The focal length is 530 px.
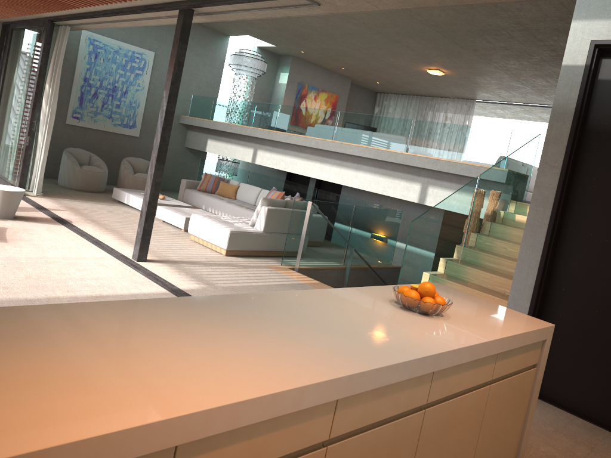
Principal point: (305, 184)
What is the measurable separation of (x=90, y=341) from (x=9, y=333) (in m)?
0.22

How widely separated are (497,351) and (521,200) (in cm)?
552

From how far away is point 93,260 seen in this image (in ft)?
19.0

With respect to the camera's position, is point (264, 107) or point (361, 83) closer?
point (264, 107)

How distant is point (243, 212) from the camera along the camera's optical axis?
978cm

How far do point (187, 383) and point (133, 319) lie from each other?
0.47 metres

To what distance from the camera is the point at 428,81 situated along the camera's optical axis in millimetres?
14579

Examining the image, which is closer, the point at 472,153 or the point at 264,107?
the point at 472,153

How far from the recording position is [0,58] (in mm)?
10328

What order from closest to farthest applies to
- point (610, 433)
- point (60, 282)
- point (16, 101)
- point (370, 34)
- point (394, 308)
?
point (394, 308), point (610, 433), point (60, 282), point (16, 101), point (370, 34)

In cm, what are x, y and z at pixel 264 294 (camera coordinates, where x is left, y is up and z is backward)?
(19, -51, -246)

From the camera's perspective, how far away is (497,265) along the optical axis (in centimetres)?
629

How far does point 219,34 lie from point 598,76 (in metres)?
10.9

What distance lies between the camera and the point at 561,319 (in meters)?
4.39

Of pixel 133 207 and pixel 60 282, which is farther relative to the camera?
pixel 133 207

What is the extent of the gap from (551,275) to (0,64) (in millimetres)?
10425

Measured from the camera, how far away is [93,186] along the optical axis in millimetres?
10593

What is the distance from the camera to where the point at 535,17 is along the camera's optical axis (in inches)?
310

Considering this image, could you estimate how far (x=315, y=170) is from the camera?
10275 millimetres

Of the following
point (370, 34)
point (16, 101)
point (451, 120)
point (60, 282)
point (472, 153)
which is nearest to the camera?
point (60, 282)

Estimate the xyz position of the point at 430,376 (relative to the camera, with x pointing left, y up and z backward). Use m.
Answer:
(-0.51, -0.79, -2.16)

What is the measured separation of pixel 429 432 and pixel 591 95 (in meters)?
3.37

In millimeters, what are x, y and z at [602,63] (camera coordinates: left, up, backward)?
(-2469, 1007, -4377)
